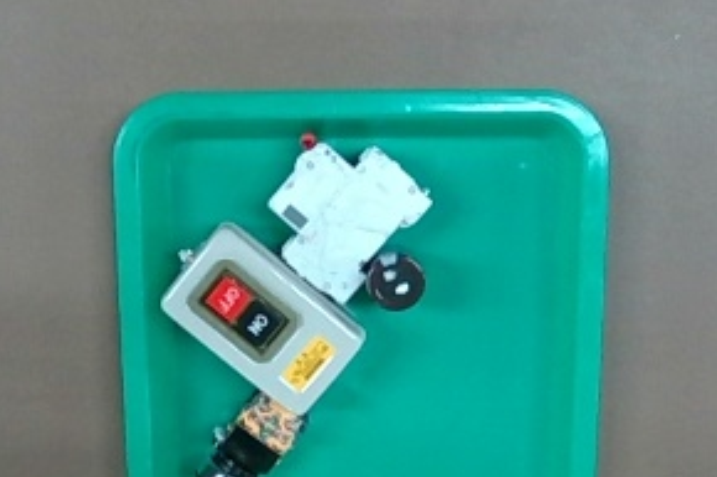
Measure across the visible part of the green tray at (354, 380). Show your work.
Physical span ≈ 26.1 cm
Endpoints: (124, 380), (597, 380)
Span in the image = 597 − 124 = 473 px
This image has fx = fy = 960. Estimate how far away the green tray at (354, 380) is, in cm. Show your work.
Distance = focal length × physical span ÷ span in the image = 960 × 26.1 ÷ 473 = 53.0 cm
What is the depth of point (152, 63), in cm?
52.8
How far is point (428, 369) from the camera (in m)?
0.559
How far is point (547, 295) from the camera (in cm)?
54.8
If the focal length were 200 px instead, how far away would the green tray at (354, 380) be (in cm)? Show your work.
Distance = focal length × physical span ÷ span in the image = 200 × 26.1 ÷ 473 = 11.0 cm
